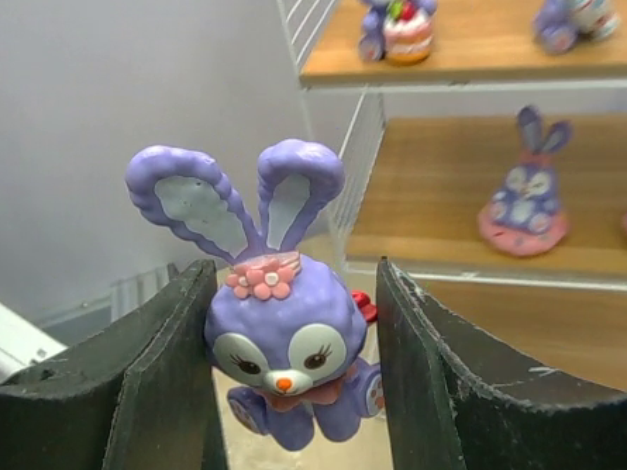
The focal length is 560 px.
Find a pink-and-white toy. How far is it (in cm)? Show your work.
Position in the image: (523, 221)
Edges: (511, 253), (563, 121)
Size in pixels = sqrt((563 - 511)^2 + (253 - 121)^2) = 142 px
Physical size ≈ 9.9 cm
Distance from the camera = focal length * physical size / size in pixels = 560 * 9.9 / 142 = 39.0 cm
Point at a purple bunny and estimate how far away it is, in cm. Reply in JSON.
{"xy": [285, 324], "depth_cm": 11.0}
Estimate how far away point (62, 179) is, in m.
0.691
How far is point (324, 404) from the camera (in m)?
0.131
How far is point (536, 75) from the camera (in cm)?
28.5
